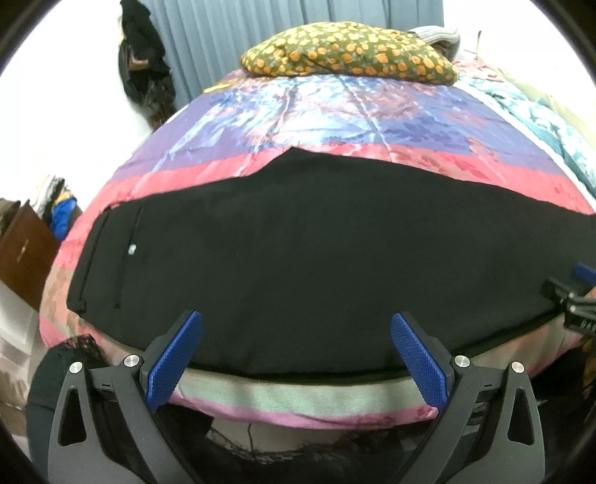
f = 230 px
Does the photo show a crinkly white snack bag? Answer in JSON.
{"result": false}
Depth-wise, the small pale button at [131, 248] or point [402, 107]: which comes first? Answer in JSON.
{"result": "small pale button at [131, 248]"}
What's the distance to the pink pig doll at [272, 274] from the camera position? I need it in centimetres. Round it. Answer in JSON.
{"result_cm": null}
